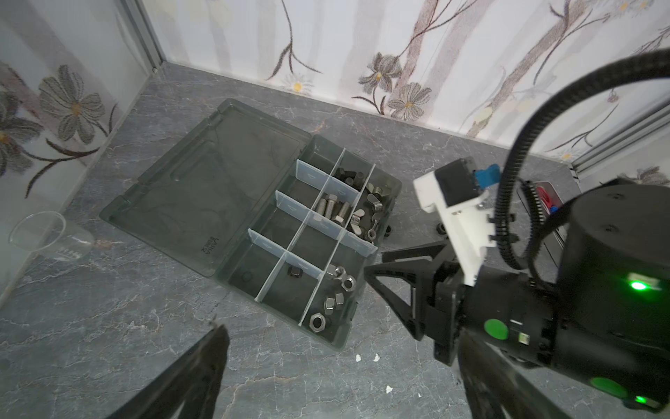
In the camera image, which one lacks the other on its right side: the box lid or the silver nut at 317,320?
the silver nut
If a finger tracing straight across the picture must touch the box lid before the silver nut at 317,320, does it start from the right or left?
left
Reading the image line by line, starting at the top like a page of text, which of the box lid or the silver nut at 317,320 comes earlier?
the box lid
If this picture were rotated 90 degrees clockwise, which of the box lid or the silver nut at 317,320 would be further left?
the silver nut
